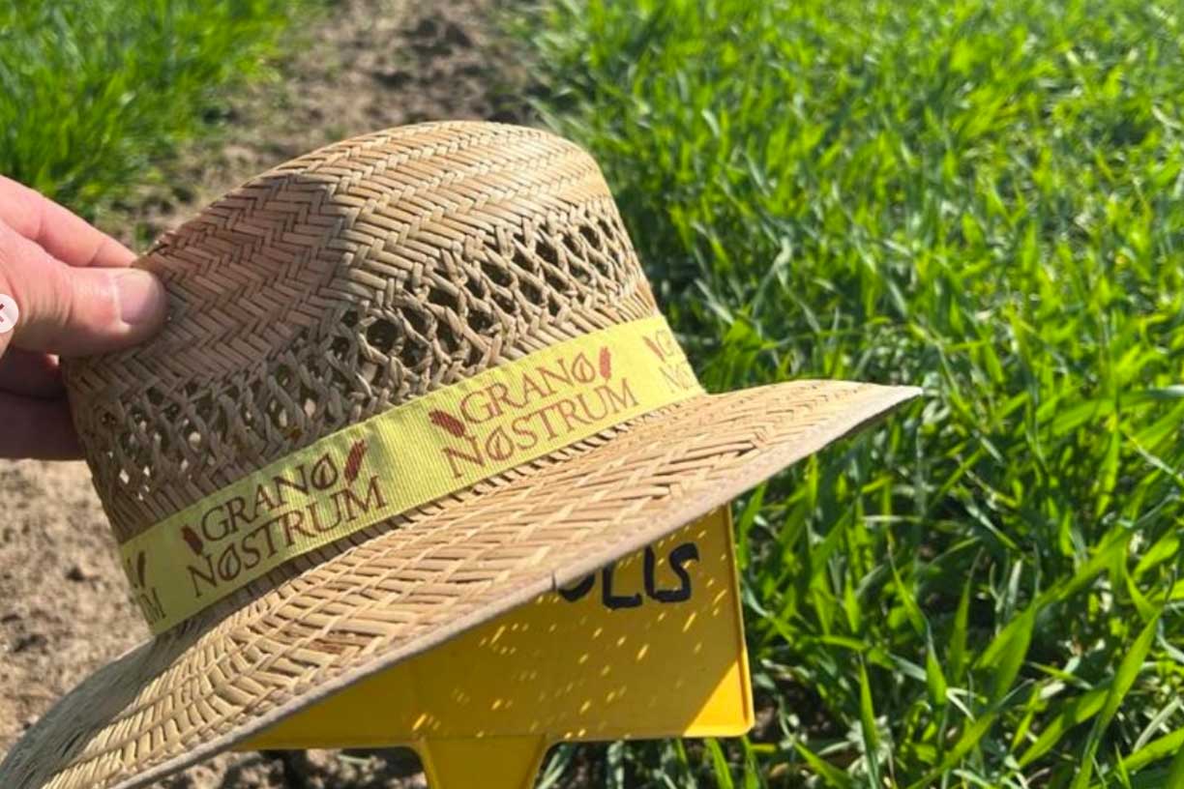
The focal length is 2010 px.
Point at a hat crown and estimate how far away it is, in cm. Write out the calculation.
Position in the image: (349, 302)
Opposite edges: (79, 434), (601, 179)
Size in pixels = √((601 − 79)² + (434 − 179)²) = 581 px
Actual size ≈ 17.9 cm
Depth = focal length × actual size / size in pixels = 2010 × 17.9 / 581 = 61.9 cm
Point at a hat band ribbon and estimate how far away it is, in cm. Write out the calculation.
Position in the image: (403, 462)
Opposite edges: (133, 581), (674, 344)
Size in pixels = √((674 − 133)² + (581 − 344)²) = 591 px
Actual size ≈ 17.6 cm
Depth = focal length × actual size / size in pixels = 2010 × 17.6 / 591 = 59.9 cm
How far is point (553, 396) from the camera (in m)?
0.612
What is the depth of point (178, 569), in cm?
60.6
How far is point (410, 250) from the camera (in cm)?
61.2
